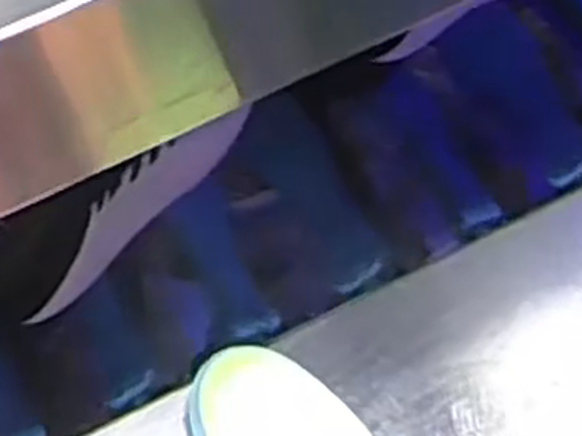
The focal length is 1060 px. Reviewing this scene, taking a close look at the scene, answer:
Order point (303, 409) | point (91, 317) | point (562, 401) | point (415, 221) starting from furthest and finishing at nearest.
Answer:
point (415, 221)
point (91, 317)
point (562, 401)
point (303, 409)

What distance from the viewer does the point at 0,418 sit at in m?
0.78

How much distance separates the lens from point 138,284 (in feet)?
2.93

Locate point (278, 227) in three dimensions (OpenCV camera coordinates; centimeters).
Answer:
(-1.0, 0.8, 86.6)

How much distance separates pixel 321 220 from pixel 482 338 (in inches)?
7.39

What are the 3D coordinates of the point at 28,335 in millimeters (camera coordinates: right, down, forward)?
(-199, 89, 789)

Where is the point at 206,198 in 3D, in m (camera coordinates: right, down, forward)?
(-0.065, -0.015, 0.810)

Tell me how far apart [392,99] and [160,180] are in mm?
240

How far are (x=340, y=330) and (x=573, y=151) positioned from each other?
0.28m

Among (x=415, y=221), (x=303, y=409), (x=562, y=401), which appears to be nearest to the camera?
(x=303, y=409)

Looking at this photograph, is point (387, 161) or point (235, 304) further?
point (387, 161)

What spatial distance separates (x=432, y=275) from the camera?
75.5 centimetres

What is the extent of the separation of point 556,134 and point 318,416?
1.235 feet

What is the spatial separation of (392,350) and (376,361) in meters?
0.01

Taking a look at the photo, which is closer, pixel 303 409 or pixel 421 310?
pixel 303 409

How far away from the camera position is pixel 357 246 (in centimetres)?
87.0

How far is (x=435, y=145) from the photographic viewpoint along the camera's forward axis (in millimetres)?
884

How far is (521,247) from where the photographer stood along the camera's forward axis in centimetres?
76.5

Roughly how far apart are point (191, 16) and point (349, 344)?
0.27 m

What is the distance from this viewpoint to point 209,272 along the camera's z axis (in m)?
0.82

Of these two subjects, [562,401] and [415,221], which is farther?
[415,221]

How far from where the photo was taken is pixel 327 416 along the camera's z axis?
0.65 meters

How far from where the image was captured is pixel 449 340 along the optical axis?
73.7 centimetres
